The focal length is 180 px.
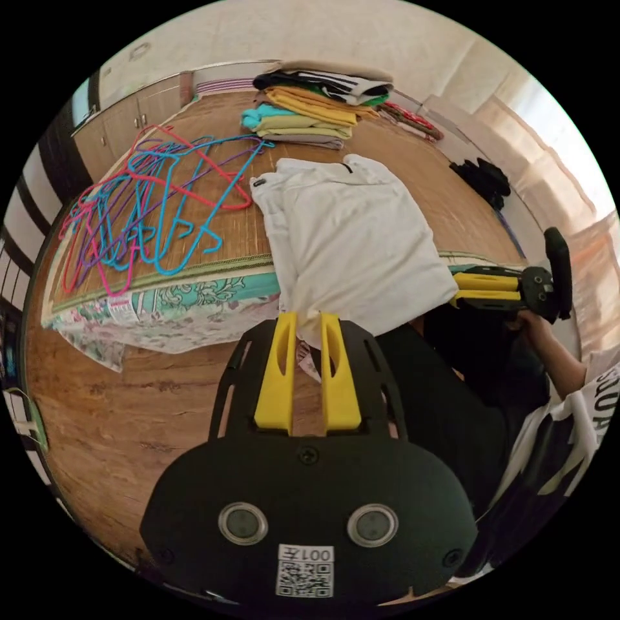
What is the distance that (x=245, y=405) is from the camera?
65 millimetres

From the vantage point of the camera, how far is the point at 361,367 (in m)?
0.08

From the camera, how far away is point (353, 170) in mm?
277

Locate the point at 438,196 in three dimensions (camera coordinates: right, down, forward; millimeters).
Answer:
(448, -428, 471)

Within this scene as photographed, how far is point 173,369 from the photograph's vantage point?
2.332 feet

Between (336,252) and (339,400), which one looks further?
(336,252)

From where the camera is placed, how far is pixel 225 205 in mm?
245

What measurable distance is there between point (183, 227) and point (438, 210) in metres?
0.64

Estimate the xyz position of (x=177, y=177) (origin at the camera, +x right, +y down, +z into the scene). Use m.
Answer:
(-0.299, -0.302, 0.258)

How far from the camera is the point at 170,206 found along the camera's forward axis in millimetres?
233

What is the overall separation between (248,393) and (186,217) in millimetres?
317

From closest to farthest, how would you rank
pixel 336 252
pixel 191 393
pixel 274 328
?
pixel 274 328
pixel 336 252
pixel 191 393

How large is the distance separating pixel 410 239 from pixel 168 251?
0.39 m

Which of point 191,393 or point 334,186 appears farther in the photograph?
point 191,393

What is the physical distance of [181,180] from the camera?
0.26 metres

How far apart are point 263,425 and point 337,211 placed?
0.28 meters

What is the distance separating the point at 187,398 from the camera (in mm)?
686

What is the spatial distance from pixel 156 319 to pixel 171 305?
0.06 m

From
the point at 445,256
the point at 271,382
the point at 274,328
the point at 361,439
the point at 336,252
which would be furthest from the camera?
the point at 445,256

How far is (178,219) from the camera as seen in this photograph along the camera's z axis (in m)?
0.22

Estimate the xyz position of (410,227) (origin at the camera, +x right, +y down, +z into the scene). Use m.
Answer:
(0.178, -0.162, 0.280)

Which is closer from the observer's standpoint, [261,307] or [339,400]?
[339,400]

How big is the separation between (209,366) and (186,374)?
0.13 meters
